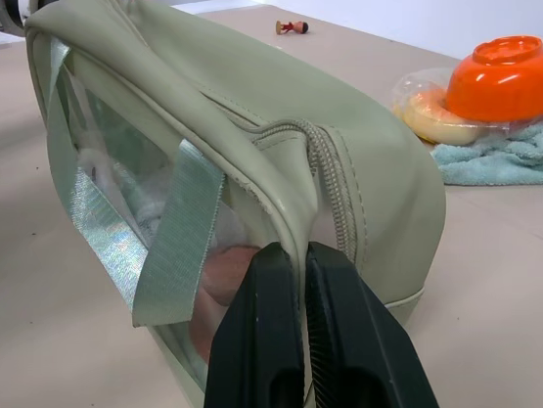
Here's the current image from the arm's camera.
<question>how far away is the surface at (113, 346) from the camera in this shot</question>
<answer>22.3 cm</answer>
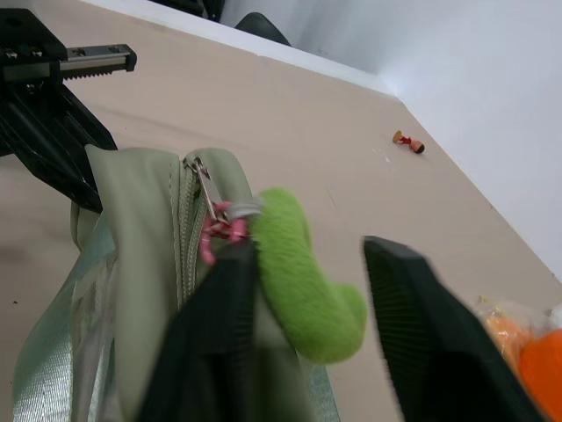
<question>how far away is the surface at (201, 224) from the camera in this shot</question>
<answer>10.9 cm</answer>
